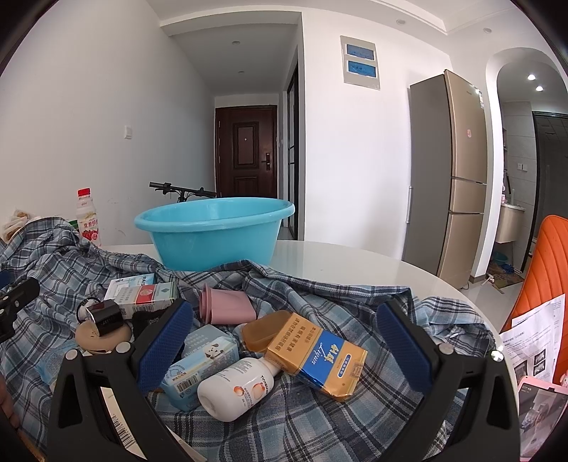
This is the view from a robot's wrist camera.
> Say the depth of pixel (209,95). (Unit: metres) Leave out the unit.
3.067
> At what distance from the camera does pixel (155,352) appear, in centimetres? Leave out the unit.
6.4
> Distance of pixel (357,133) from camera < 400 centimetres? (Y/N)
Y
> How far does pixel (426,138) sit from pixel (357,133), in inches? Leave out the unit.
22.5
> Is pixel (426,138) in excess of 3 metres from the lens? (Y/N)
N
